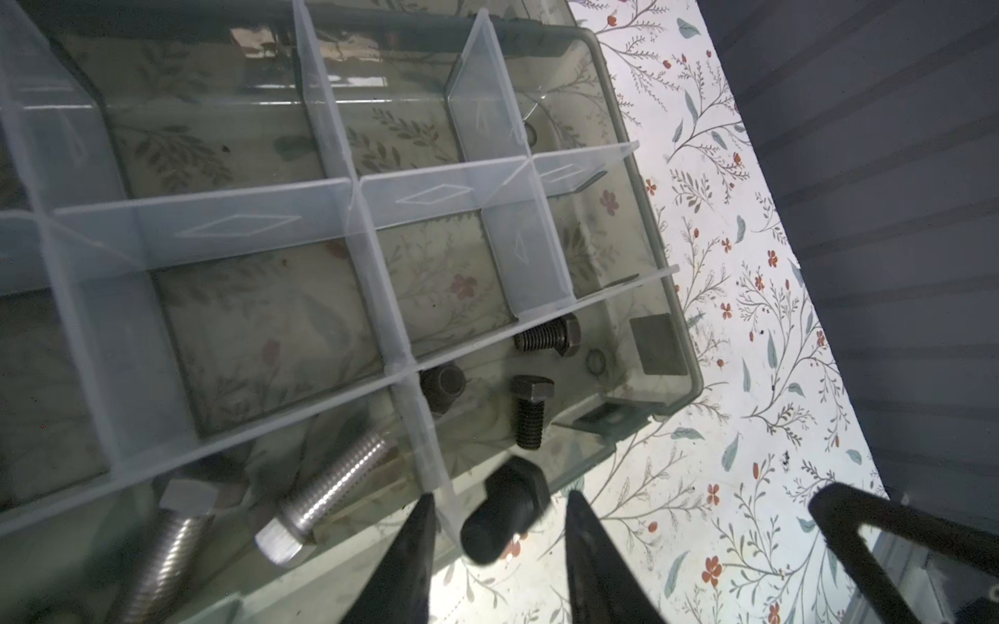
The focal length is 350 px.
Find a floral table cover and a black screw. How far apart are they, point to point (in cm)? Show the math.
Floral table cover: pixel (702, 490), depth ≈ 24.9 cm
Black screw: pixel (532, 388), depth ≈ 17.3 cm
Offset across the image ≈ 15.3 cm
Depth offset = 24.9 − 17.3 = 7.6 cm
Total distance = √(offset across the image² + depth offset²) = √(15.3² + 7.6²) = 17.1 cm
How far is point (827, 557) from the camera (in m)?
0.30
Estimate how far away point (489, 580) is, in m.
0.18
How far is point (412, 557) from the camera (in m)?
0.07
